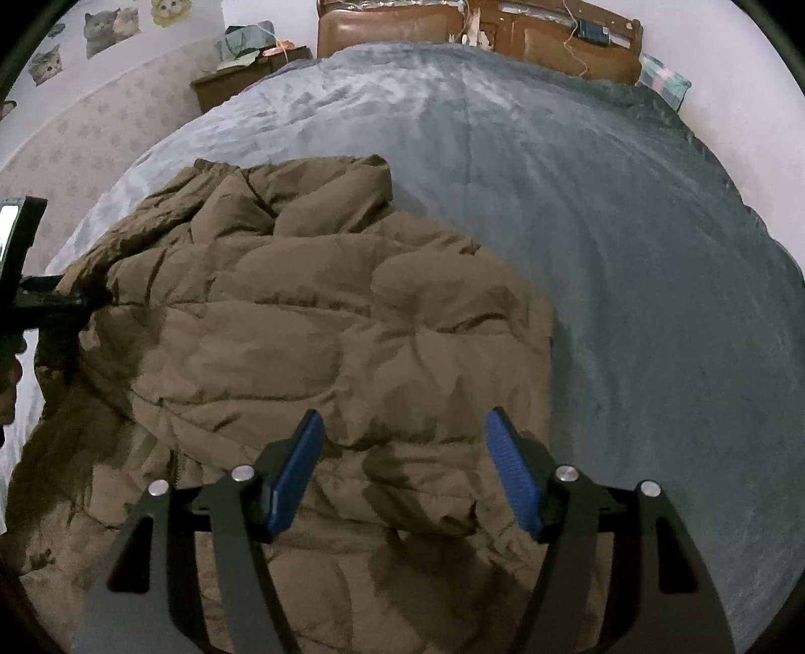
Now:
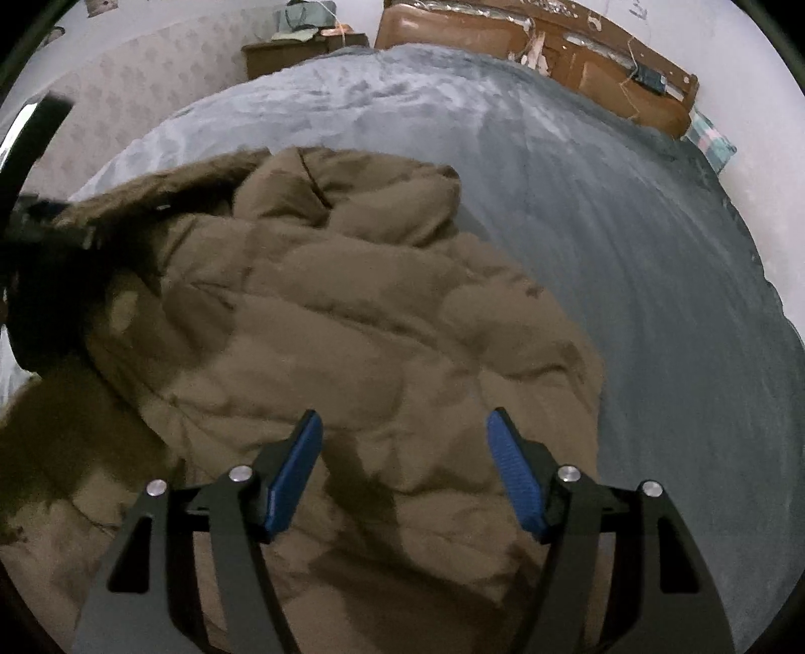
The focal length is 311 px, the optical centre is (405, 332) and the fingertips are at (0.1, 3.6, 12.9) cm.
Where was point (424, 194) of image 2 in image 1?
[353, 185]
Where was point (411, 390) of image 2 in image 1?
[347, 355]
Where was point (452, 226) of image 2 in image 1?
[388, 208]
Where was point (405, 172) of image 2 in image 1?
[339, 170]
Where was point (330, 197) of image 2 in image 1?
[276, 208]
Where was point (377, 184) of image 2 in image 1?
[314, 186]
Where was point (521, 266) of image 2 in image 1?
[457, 230]
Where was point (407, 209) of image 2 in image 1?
[339, 201]
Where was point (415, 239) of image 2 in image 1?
[350, 226]
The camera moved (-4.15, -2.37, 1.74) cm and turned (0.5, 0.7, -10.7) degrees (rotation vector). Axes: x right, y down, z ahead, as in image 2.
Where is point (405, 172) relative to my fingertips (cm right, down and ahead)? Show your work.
Same point in image 1: (339, 170)
Lens distortion: too large to triangulate
Depth by eye ≈ 27.0 cm
Right of the camera ≈ -0.1 cm
Down from the camera ≈ -15.4 cm
From the fingertips = (right, down, depth) - fingertips = (-0.1, -15.4, 27.0) - (0.1, 3.6, 12.9) = (-0.2, -19.0, 14.1) cm
Between the fingers? no
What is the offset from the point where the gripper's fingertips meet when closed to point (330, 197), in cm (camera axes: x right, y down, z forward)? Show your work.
Same point in image 1: (276, 208)
Lens distortion: too large to triangulate
Depth by eye ≈ 26.9 cm
Right of the camera ≈ -7.2 cm
Down from the camera ≈ -12.8 cm
From the fingertips = (right, down, depth) - fingertips = (-7.2, -12.8, 26.9) - (0.1, 3.6, 12.9) = (-7.3, -16.4, 14.0) cm
Between the fingers? no
